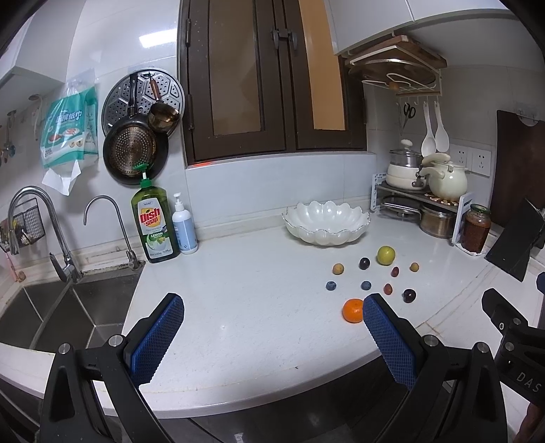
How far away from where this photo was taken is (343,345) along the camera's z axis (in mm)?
299

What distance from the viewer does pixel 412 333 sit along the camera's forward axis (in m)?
0.067

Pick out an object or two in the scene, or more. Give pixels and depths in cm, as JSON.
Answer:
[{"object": "white desk", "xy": [240, 293], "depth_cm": 45.2}]

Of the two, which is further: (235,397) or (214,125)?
(214,125)

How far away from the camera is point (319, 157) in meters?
0.778

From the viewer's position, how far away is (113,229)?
2.025 ft

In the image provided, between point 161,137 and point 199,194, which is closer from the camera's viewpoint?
point 161,137

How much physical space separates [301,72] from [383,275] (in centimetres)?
77.9

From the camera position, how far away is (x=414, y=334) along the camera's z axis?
0.215 ft

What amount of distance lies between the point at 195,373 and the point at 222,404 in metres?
0.071

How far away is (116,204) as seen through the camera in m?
0.514

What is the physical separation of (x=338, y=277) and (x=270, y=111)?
620mm

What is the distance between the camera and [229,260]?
58.8 cm

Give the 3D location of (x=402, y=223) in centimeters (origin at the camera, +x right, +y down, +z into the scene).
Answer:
(50.8, 0.2, 74.2)

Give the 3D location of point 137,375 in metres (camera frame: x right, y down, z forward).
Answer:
(-0.051, 0.057, 0.054)

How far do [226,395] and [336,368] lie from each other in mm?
167

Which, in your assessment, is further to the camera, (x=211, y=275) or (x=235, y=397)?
(x=211, y=275)

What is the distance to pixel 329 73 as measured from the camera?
29.68 inches
